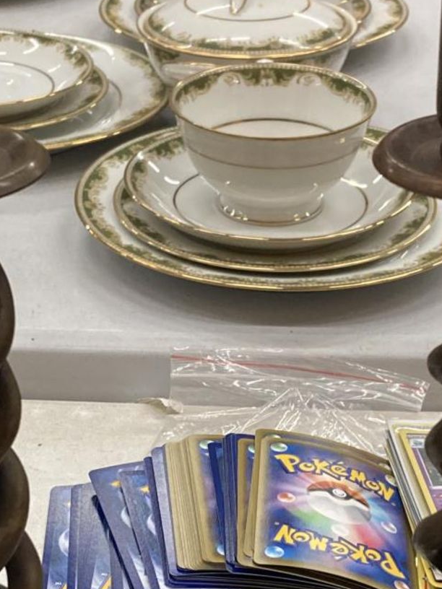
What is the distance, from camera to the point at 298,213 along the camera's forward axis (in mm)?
904

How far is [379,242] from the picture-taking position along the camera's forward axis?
35.1 inches

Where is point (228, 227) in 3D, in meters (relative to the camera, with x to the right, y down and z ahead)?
(0.01, -0.05, 0.89)

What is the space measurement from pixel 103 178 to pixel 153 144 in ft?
0.16

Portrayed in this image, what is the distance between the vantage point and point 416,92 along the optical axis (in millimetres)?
1216

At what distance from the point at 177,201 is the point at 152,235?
0.16 ft

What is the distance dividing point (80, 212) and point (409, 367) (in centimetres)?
26

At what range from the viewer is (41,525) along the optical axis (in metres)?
0.73

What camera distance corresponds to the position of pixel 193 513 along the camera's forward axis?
71 centimetres

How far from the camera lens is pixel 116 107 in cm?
113

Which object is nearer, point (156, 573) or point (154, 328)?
point (156, 573)

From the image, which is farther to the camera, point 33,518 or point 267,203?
point 267,203

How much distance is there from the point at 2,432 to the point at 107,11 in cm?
90

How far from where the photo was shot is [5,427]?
18.0 inches

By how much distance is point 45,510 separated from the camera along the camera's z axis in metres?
0.74

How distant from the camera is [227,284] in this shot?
84 cm

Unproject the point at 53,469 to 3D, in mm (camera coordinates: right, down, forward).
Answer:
(-102, 106, 775)

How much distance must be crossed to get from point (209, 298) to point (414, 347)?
0.49 feet

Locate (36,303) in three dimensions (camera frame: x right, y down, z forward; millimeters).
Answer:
(-125, 7, 877)

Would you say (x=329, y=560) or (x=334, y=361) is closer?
(x=329, y=560)

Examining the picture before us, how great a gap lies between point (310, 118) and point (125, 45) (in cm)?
44
